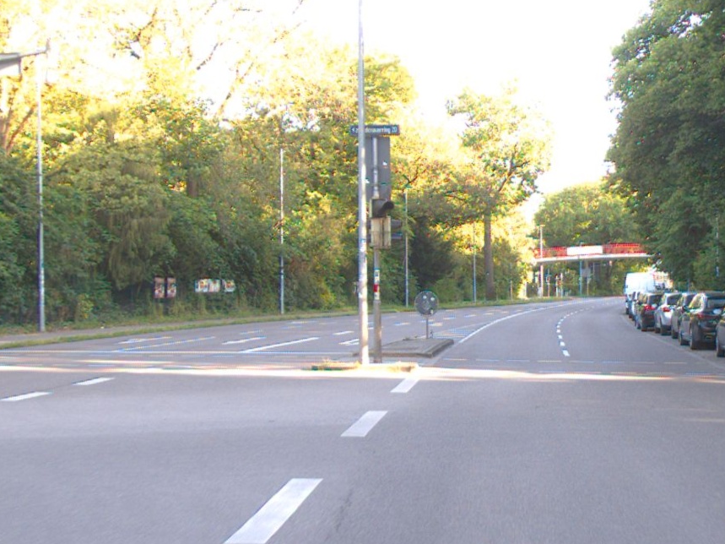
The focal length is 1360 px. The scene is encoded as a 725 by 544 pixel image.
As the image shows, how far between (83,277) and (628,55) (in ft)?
74.3

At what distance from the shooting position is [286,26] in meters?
67.6

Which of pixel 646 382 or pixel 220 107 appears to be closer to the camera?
pixel 646 382

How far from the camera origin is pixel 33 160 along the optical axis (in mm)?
46482

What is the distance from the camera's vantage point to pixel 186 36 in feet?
226

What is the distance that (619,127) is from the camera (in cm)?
5360

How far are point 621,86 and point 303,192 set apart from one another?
31291 millimetres

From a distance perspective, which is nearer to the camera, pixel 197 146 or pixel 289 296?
pixel 197 146

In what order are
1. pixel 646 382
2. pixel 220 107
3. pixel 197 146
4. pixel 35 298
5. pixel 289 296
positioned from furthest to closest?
1. pixel 289 296
2. pixel 220 107
3. pixel 197 146
4. pixel 35 298
5. pixel 646 382

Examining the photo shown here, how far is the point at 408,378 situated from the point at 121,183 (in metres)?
28.2

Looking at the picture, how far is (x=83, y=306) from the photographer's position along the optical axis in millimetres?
50475

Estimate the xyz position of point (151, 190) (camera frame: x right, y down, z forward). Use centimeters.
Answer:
(-798, -297, 5343)

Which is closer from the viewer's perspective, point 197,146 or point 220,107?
point 197,146

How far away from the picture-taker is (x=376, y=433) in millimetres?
14445

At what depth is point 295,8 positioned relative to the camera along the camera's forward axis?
222 ft

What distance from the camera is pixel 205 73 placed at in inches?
2672

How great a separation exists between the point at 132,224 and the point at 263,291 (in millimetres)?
20916

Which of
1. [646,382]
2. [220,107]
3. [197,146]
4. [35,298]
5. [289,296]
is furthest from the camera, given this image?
[289,296]

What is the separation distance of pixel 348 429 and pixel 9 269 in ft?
99.7

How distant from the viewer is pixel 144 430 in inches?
587

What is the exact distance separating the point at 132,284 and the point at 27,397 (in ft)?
124

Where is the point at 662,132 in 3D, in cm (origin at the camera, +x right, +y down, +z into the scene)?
(1209, -540, 5415)

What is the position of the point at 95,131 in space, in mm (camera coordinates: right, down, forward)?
(-10170, -5136, 54205)
